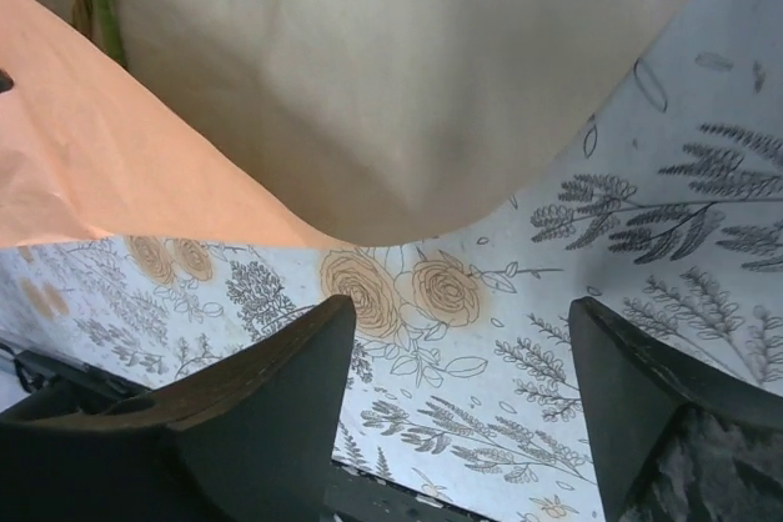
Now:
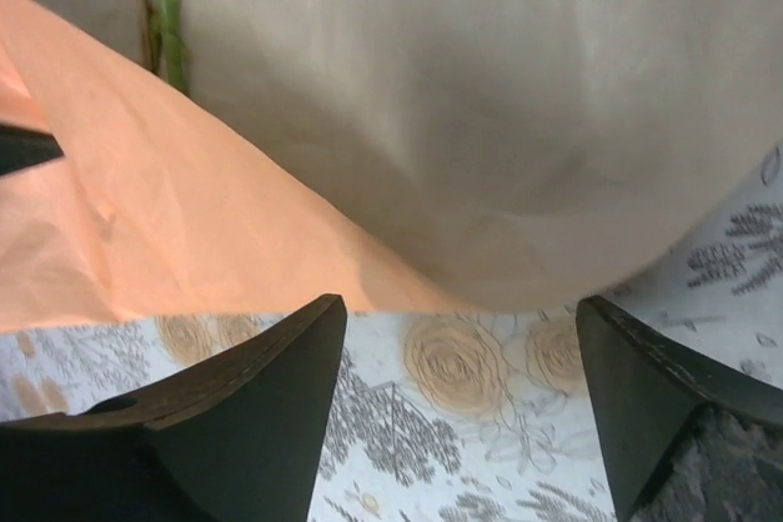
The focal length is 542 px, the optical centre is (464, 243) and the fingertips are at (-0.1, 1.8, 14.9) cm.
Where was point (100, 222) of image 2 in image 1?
[58, 148]
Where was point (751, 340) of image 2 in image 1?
[582, 290]
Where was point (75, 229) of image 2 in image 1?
[39, 154]
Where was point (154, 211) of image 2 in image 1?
[96, 143]
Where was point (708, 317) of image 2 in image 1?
[549, 269]
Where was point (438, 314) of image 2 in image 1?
[343, 249]
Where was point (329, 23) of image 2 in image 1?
out of view
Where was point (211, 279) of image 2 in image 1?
[150, 204]
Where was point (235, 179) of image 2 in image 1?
[157, 122]
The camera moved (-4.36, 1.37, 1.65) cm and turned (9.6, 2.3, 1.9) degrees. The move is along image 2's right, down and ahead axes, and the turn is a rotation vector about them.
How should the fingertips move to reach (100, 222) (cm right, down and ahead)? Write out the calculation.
Same point in image 1: (58, 148)
Lens distortion: small
Without the rotation = (58, 148) rotated by (-9.6, -2.3, -1.9) degrees = (27, 252)
Shift in x = 27 − 100 = -73 px
Pixels from centre = 27 − 464 = -437 px
Depth = (focal length × move right − pixels from centre × move ahead) ÷ shift = (542 × (-4.36) − (-437) × 1.65) ÷ (-73) = (-2363.12 − (-721.05)) ÷ (-73) = -1642.07 ÷ (-73) = 22.5 cm
Right of the camera ≈ -15.3 cm
Down from the camera ≈ -0.9 cm
From the fingertips = (right, down, depth) − fingertips = (-15.3, -0.9, 22.5) − (-0.1, 1.8, 14.9) = (-15.2, -2.7, 7.6) cm
Between the fingers? no
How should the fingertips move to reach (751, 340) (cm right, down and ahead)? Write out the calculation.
Same point in image 1: (582, 290)
Lens distortion: small
Without the rotation = (582, 290) rotated by (-9.6, -2.3, -1.9) degrees = (565, 379)
Shift in x = 565 − 751 = -186 px
Pixels from centre = 565 − 464 = 101 px
Depth = (focal length × move right − pixels from centre × move ahead) ÷ shift = (542 × (-4.36) − 101 × 1.65) ÷ (-186) = (-2363.12 − 166.65) ÷ (-186) = -2529.77 ÷ (-186) = 13.6 cm
Right of the camera = (x − centre x) × depth ÷ focal length = (751 − 464) × 13.6 ÷ 542 = 7.2 cm
Down from the camera = (y − centre y) × depth ÷ focal length = (340 − 243) × 13.6 ÷ 542 = 2.4 cm
From the fingertips = (right, down, depth) − fingertips = (7.2, 2.4, 13.6) − (-0.1, 1.8, 14.9) = (7.3, 0.6, -1.3) cm
Between the fingers? no
